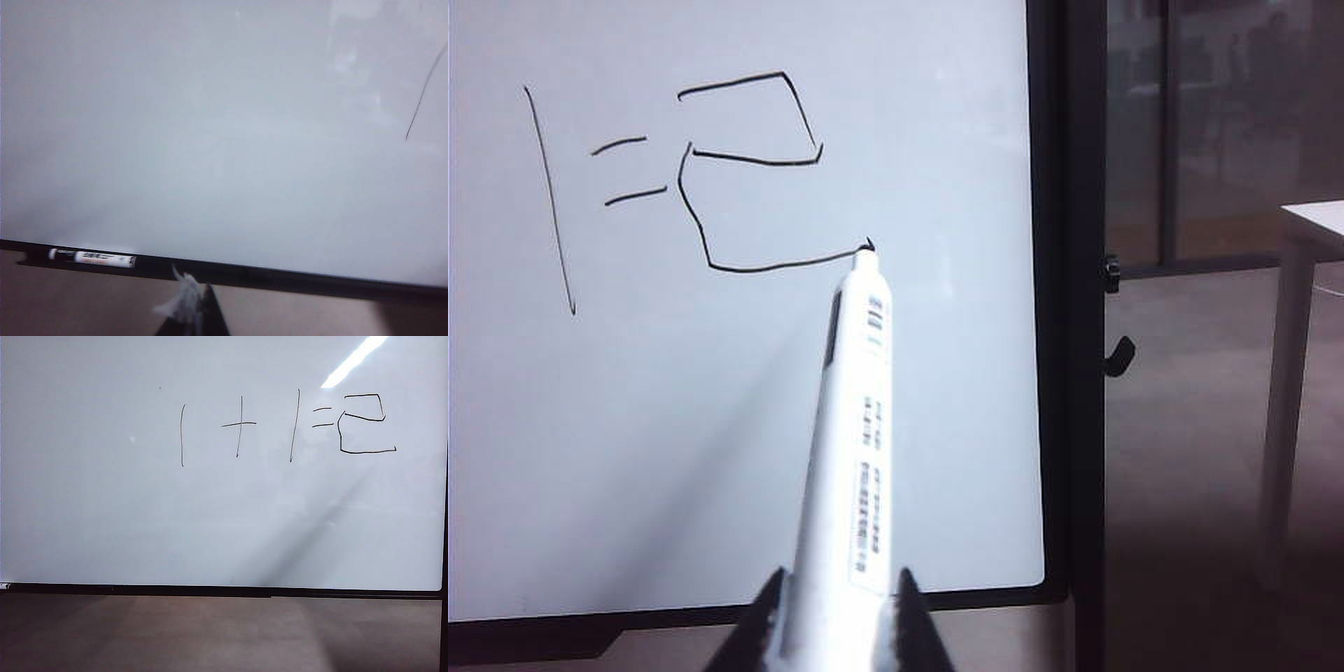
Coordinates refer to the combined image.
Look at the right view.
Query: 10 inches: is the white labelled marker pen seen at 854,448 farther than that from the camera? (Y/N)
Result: N
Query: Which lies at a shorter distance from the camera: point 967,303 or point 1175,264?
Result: point 967,303
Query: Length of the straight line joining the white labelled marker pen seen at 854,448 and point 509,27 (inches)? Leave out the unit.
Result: 13.6
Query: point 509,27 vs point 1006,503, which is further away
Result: point 1006,503
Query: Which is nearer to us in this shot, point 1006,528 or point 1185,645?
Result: point 1006,528
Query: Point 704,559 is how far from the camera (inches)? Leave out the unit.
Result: 17.7
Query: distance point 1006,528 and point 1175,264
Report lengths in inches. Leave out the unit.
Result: 111.8
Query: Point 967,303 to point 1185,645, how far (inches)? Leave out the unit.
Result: 45.2
